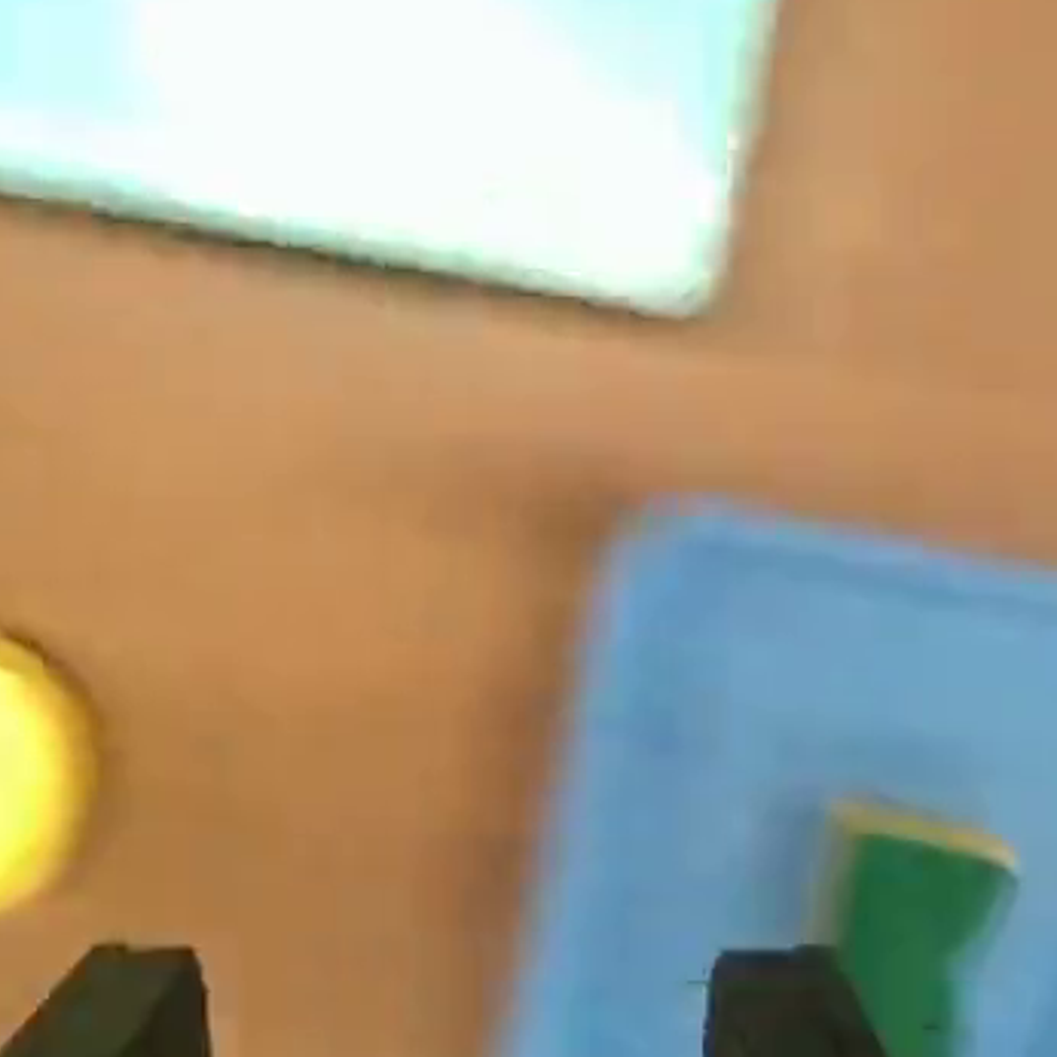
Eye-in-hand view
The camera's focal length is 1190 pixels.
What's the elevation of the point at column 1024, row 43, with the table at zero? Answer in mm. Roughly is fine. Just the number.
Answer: 0
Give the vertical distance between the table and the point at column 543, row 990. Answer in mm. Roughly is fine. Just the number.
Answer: 20
